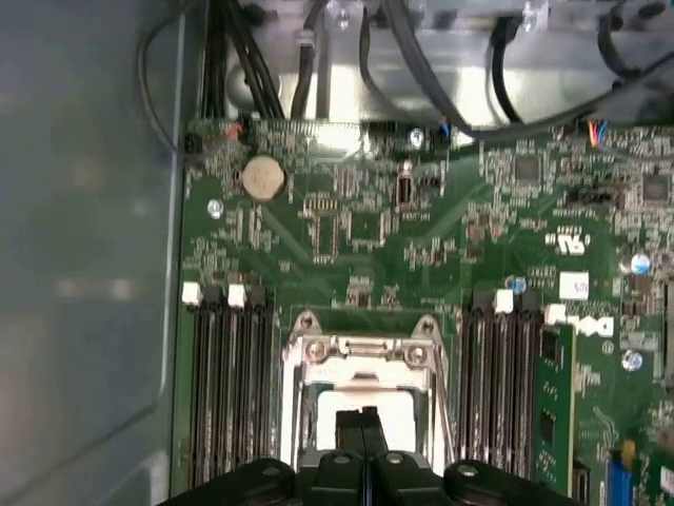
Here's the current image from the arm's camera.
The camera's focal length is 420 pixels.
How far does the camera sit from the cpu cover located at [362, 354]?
189 mm.

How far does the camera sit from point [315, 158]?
199 mm.

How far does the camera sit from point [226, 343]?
194 mm.

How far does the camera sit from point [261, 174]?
194 mm.

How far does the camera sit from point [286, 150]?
200 mm.

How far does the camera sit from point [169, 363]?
195 mm.

